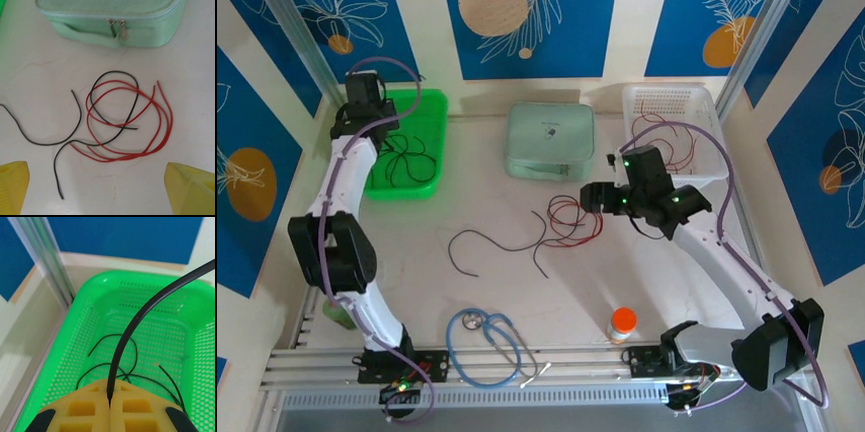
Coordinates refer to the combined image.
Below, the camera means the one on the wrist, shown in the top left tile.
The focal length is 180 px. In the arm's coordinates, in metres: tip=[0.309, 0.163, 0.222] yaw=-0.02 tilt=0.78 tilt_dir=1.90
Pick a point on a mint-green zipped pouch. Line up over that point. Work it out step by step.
Mint-green zipped pouch: at (109, 18)
Going straight down, the gripper lands at: (137, 160)
Offset right in the image ≈ -0.021 m
Offset up in the image ≈ 0.204 m
Image right, in the arm's axes = (cos(yaw), sin(yaw)) = (cos(-0.02), sin(-0.02)) = (1.000, -0.020)
Image up, in the arm's axes = (-sin(yaw), cos(yaw)) = (0.020, 1.000)
Move = offset right × image right + offset up × image up = -0.021 × (1.000, -0.020) + 0.204 × (0.020, 1.000) = (-0.017, 0.204) m
Target = tip + move = (0.309, 0.163) + (-0.017, 0.204) = (0.292, 0.367) m
Distance to move = √((-0.017)² + 0.204²) = 0.205 m
Lined up already (within 0.02 m)? 0.205 ≥ 0.02, so no
